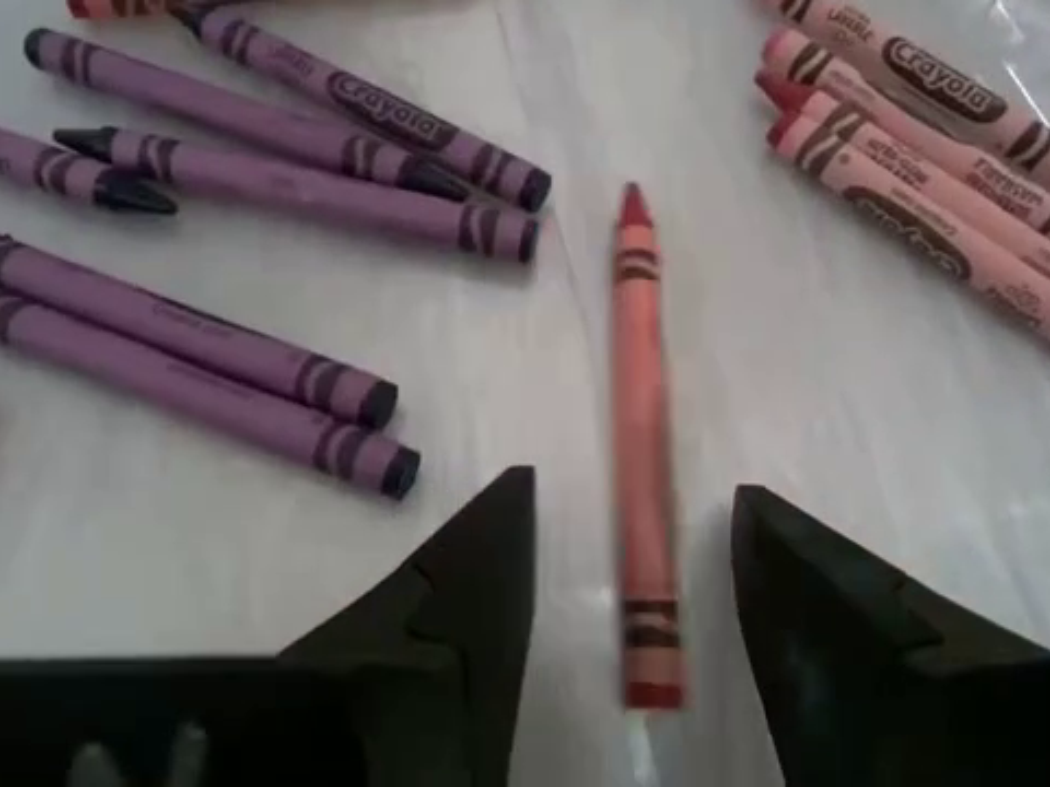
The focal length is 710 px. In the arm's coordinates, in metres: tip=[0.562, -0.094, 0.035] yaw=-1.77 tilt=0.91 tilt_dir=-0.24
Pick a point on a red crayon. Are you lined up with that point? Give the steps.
Red crayon: at (655, 680)
Where the gripper would land if lowered vertically: (628, 517)
Gap right in the image: about 0.003 m
Gap up in the image: about -0.023 m
Image right, in the arm's axes = (cos(yaw), sin(yaw)) = (cos(-1.77), sin(-1.77)) = (-0.198, -0.980)
Image up, in the arm's axes = (-sin(yaw), cos(yaw)) = (0.980, -0.198)
Move = gap right * image right + gap up * image up = 0.003 * (-0.198, -0.980) + (-0.023) * (0.980, -0.198) = (-0.023, 0.002) m
New position = tip + move = (0.562, -0.094) + (-0.023, 0.002) = (0.539, -0.092) m
Length of the move = sqrt((-0.023)^2 + 0.002^2) = 0.023 m
Lined up (within 0.02 m)? 0.023 >= 0.02, so no
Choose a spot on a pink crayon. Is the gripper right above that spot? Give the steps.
Pink crayon: at (801, 62)
Where the gripper would land if lowered vertically: (628, 517)
Gap right in the image: about 0.037 m
Gap up in the image: about 0.091 m
Image right, in the arm's axes = (cos(yaw), sin(yaw)) = (cos(-1.77), sin(-1.77)) = (-0.198, -0.980)
Image up, in the arm's axes = (-sin(yaw), cos(yaw)) = (0.980, -0.198)
Move = gap right * image right + gap up * image up = 0.037 * (-0.198, -0.980) + 0.091 * (0.980, -0.198) = (0.082, -0.054) m
New position = tip + move = (0.562, -0.094) + (0.082, -0.054) = (0.644, -0.148) m
Length of the move = sqrt(0.082^2 + (-0.054)^2) = 0.098 m
Lined up (within 0.02 m)? 0.098 >= 0.02, so no
